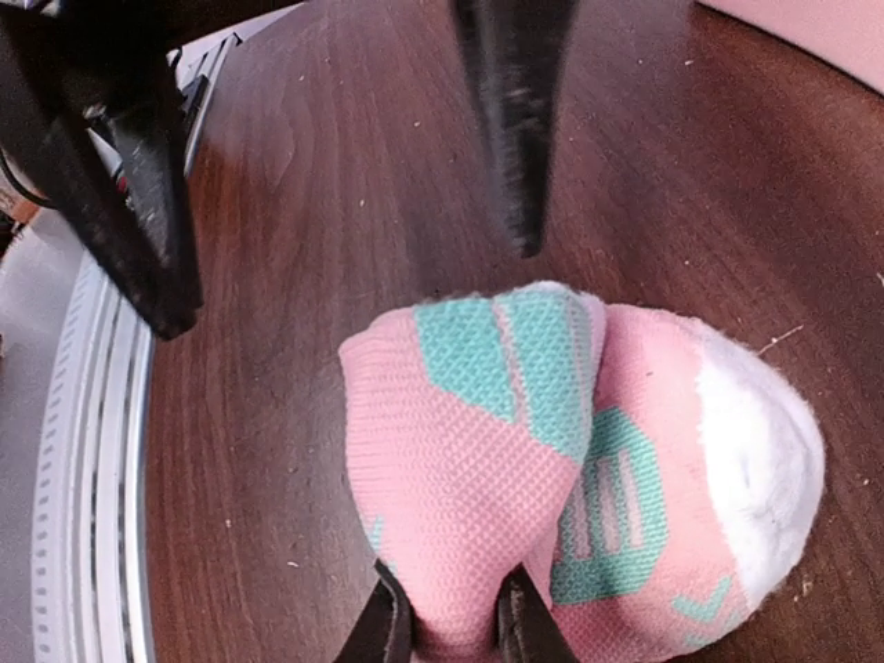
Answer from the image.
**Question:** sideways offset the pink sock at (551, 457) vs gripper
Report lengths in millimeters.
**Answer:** right: 16 millimeters

